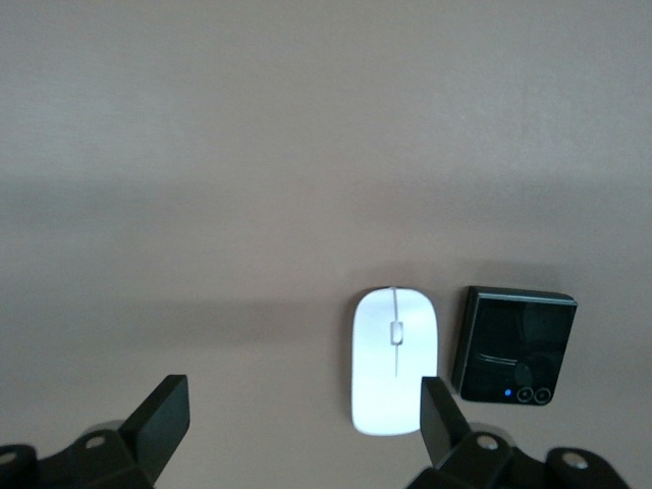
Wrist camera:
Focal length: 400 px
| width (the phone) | 0.076 m |
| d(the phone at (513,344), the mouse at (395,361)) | 0.086 m |
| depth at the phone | 0.276 m |
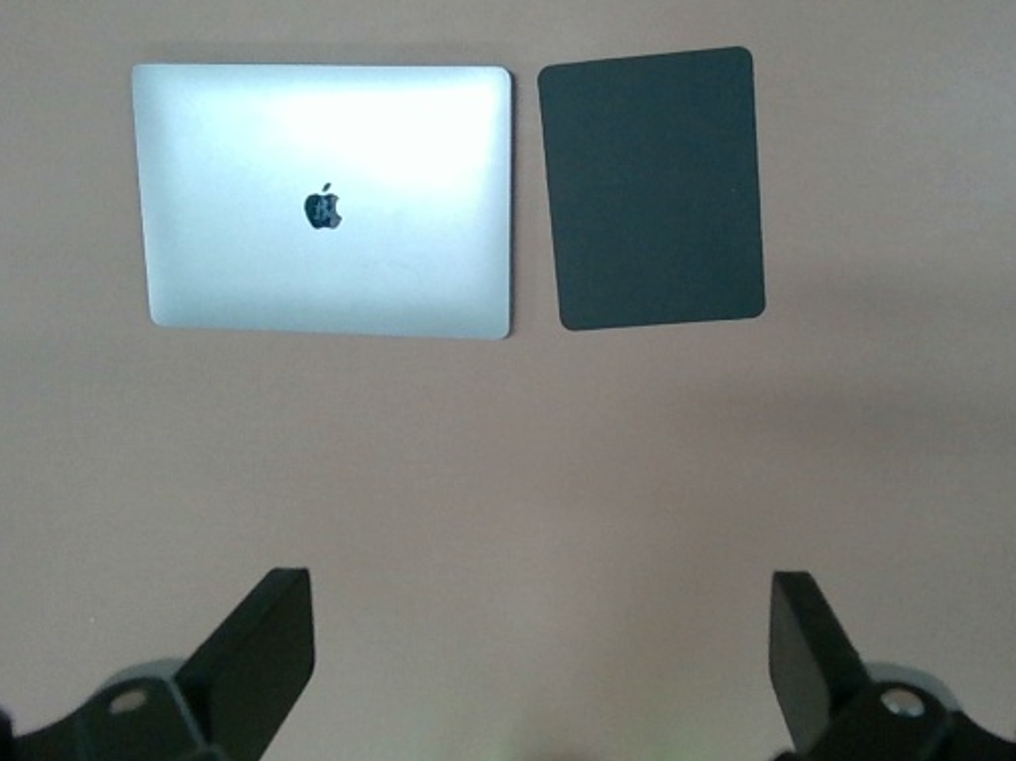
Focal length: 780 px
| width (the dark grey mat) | 0.163 m |
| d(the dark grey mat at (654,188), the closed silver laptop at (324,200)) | 0.263 m |
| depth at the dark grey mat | 0.611 m |
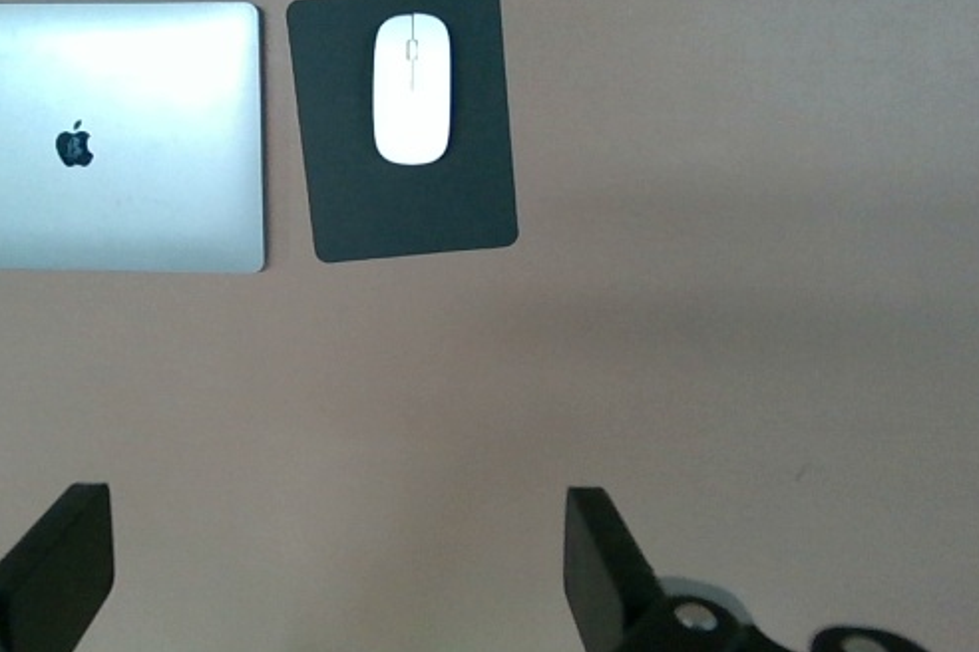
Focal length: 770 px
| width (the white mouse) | 0.059 m |
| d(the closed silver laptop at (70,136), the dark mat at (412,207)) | 0.279 m |
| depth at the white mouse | 0.583 m |
